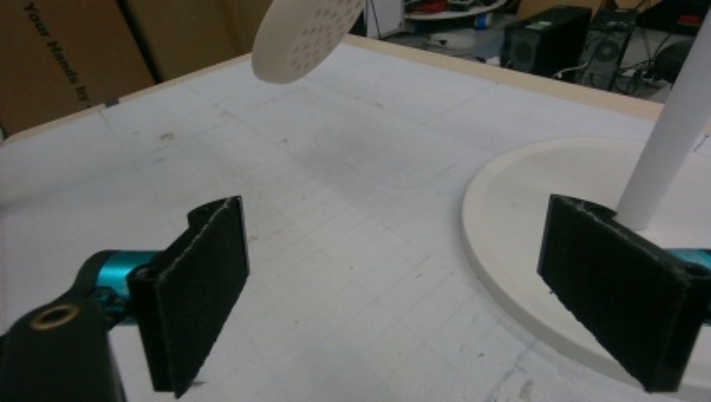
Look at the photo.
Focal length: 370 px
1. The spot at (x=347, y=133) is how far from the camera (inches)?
The spot at (x=347, y=133) sits about 15.1 inches away.
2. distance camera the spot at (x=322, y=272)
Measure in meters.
0.241 meters or so.
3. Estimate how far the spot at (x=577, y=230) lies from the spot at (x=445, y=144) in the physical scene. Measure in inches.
10.4 inches
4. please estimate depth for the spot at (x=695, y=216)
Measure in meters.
That's 0.217 meters.
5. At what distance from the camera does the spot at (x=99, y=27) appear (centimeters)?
Looks like 141.0 centimeters.
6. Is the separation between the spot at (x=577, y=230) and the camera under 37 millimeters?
no
